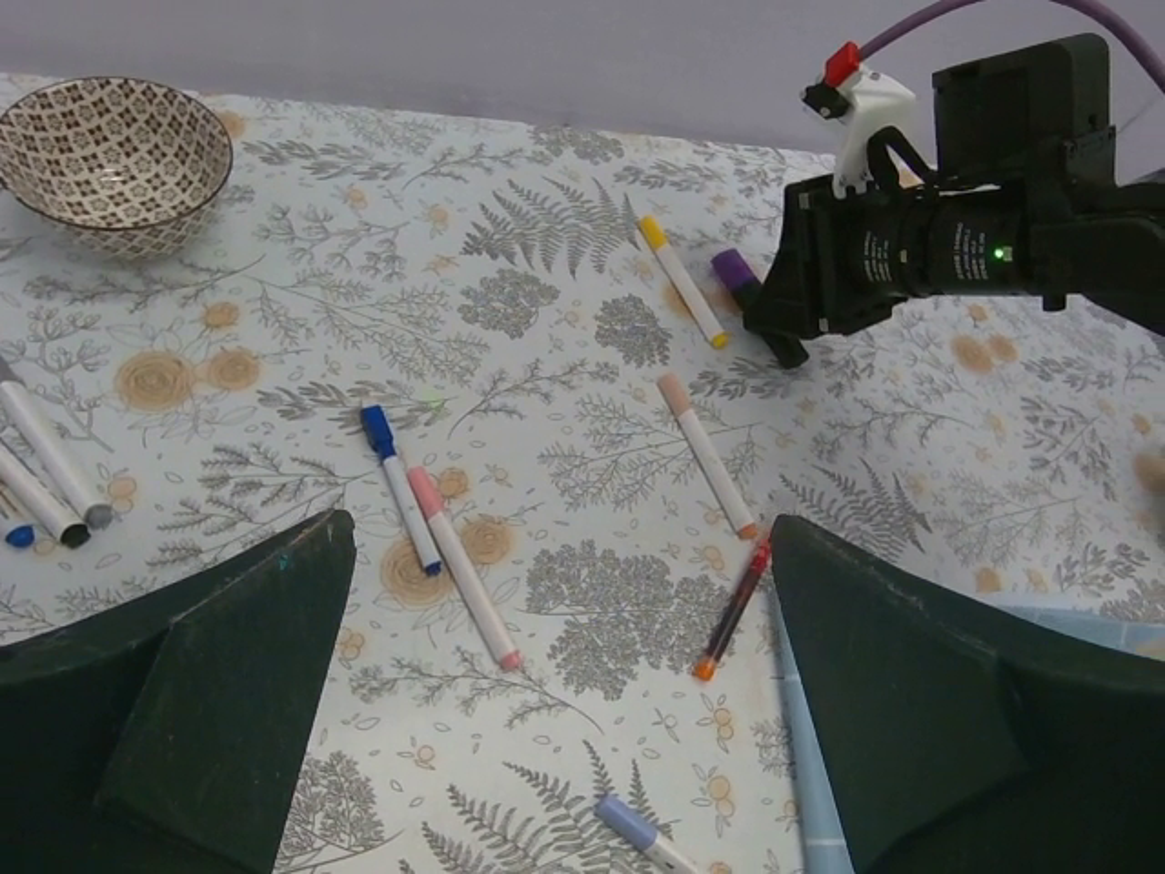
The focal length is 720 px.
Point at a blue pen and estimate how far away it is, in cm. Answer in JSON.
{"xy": [374, 419], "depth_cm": 40.7}
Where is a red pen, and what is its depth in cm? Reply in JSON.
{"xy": [741, 596], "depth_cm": 42.5}
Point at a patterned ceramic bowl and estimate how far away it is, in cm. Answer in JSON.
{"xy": [119, 159], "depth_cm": 43.1}
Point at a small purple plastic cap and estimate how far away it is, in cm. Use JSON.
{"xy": [730, 264], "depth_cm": 54.9}
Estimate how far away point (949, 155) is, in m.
0.36
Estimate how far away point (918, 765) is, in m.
0.09
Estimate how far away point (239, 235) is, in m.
0.46
